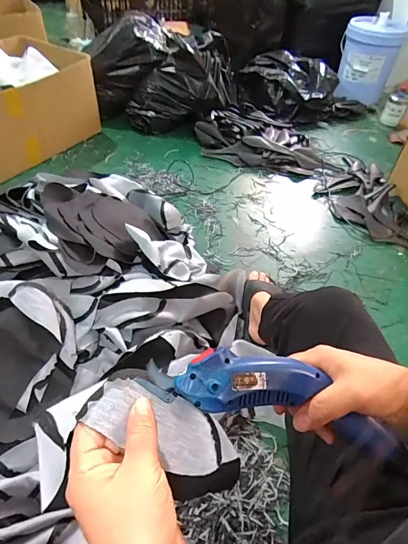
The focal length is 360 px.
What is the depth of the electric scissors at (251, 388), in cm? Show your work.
Edges: (139, 379), (399, 449)
Actual span parallel to the image plane ≈ 23.6 cm
Span in pixels = √((399 - 139)² + (449 - 379)²) = 269 px
Distance = focal length × actual span / span in pixels = 360 × 23.6 / 269 = 31.6 cm
